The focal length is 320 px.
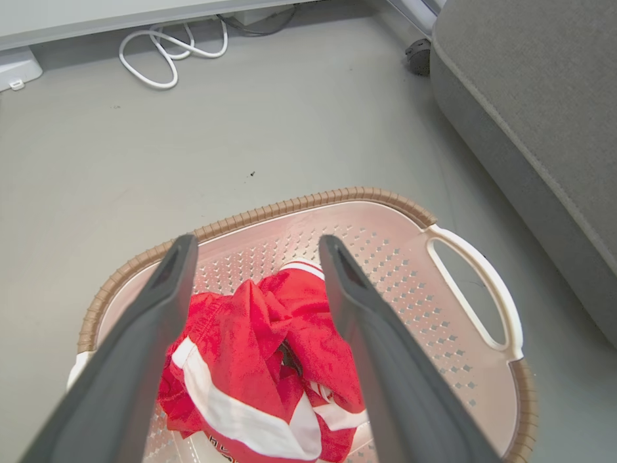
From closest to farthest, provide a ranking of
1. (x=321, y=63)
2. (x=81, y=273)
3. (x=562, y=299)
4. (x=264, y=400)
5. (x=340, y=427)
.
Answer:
(x=264, y=400) → (x=340, y=427) → (x=81, y=273) → (x=562, y=299) → (x=321, y=63)

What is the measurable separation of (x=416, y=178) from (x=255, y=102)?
0.282 meters

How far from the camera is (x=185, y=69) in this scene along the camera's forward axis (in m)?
0.521

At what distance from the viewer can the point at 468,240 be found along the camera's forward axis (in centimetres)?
46.7

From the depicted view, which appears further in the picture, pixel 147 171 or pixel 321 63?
pixel 321 63

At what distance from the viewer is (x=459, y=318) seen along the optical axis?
0.915 feet

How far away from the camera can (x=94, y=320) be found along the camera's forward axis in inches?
7.68

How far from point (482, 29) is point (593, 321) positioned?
395 mm

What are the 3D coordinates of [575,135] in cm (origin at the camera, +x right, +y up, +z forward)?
(26.4, 9.5, 33.6)

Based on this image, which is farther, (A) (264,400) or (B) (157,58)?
(B) (157,58)

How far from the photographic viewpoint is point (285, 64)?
1.865 ft

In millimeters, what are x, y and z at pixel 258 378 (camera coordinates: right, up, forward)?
(-32, -94, 205)

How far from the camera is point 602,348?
430 mm

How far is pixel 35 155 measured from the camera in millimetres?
401

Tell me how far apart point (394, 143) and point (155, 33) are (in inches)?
17.93

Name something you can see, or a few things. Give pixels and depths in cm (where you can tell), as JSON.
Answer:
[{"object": "clothing", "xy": [256, 369], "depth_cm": 20.4}, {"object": "white power box", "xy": [4, 67], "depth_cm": 42.1}, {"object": "basket", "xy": [441, 257]}, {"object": "looped white cable", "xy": [164, 50]}]

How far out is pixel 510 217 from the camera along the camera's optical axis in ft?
1.632

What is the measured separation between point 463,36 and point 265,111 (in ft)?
0.943
